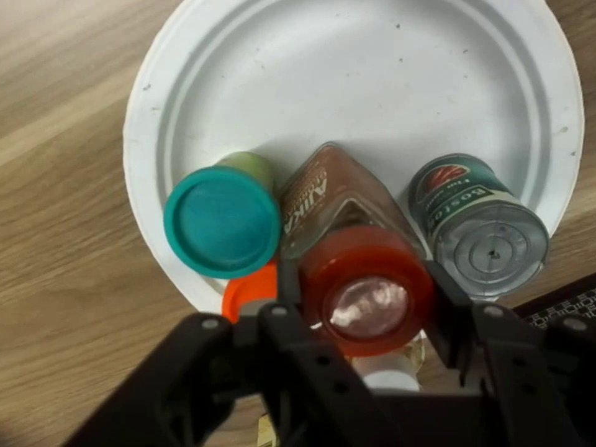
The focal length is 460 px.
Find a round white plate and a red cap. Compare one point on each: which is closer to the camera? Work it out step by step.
Round white plate: at (413, 79), depth ~ 21.6 cm
Red cap: at (364, 275), depth ~ 14.2 cm
Compare the depths: 14.2 < 21.6
Closer to the camera: red cap
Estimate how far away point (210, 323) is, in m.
0.117
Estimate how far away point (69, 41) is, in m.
0.215
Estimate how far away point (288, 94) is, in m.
0.221
